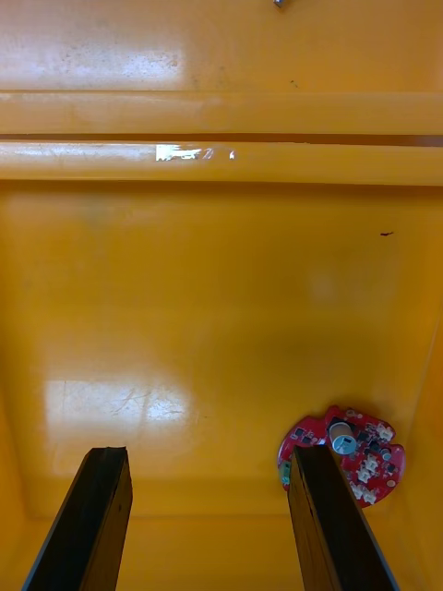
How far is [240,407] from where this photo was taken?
10.30 inches

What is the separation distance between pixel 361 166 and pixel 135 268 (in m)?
0.139

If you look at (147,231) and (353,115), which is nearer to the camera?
(353,115)

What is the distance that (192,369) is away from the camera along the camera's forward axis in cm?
25.0

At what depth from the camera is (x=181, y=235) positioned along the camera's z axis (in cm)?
21.9

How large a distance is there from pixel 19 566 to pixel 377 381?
300mm

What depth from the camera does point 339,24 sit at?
0.603 feet

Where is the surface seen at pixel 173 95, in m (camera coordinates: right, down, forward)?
(-0.015, -0.073, 0.138)

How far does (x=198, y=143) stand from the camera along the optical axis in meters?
0.142

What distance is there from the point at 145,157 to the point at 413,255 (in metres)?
0.176

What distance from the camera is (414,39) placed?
187 mm

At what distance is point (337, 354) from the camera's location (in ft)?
0.813

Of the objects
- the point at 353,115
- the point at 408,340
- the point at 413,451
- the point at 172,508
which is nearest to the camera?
the point at 353,115

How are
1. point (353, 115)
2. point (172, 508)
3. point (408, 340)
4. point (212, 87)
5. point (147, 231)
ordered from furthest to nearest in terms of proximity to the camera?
1. point (172, 508)
2. point (408, 340)
3. point (147, 231)
4. point (212, 87)
5. point (353, 115)

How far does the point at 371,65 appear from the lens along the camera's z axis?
190mm

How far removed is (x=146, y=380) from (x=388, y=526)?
229 millimetres

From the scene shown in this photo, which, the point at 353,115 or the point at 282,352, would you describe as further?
the point at 282,352

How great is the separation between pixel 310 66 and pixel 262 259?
0.108 meters

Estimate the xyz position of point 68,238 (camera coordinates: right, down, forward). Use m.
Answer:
(-0.087, -0.029, 0.219)

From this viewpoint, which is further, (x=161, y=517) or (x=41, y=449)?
(x=161, y=517)

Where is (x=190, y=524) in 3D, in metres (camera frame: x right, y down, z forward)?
(-0.018, 0.195, 0.294)

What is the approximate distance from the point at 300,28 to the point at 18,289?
220 mm

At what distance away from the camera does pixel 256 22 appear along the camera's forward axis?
0.183 m
